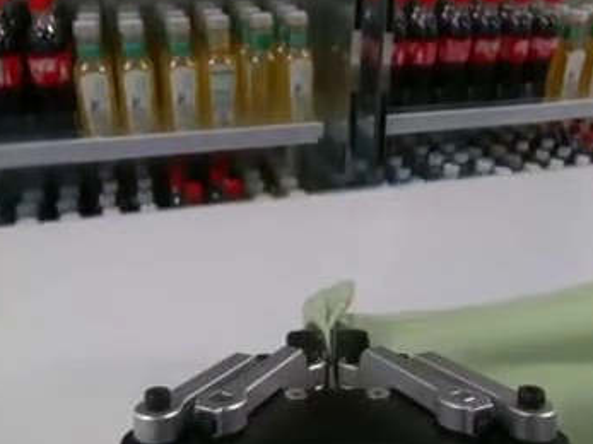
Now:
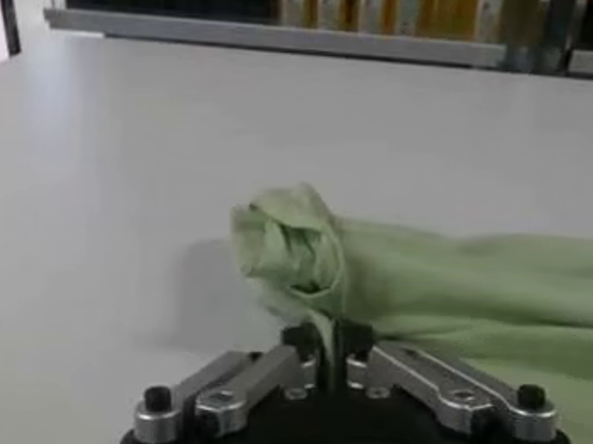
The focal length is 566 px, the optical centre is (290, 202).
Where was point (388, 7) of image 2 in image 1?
[203, 101]
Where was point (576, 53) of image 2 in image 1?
[388, 118]
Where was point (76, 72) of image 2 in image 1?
out of view
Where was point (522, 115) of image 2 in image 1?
[410, 253]
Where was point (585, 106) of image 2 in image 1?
[455, 223]
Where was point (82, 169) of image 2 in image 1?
out of view
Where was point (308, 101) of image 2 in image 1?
[194, 296]
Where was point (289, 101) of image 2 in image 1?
[172, 303]
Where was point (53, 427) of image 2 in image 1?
out of view
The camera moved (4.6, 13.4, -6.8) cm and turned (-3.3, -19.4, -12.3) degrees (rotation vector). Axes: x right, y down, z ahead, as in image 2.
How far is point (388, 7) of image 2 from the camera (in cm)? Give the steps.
Match in image 1: (203, 101)
Lens distortion: small
Corrected for the turn = (203, 101) rotated by (3.3, 19.4, 12.3) degrees = (423, 70)
Parallax in y = 70 - 7 = 63 px
Pixels from centre = 70 - 202 = -132 px
Depth = (focal length * move down - pixels from centre * move ahead) / parallax = (566 * 13.4 - (-132) * (-6.8)) / 63 = (7584.4 - 897.6) / 63 = 6686.8 / 63 = 106.1 cm
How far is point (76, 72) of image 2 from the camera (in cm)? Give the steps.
Match in image 1: out of view, so can't triangulate
Depth by eye ≈ 53.1 cm
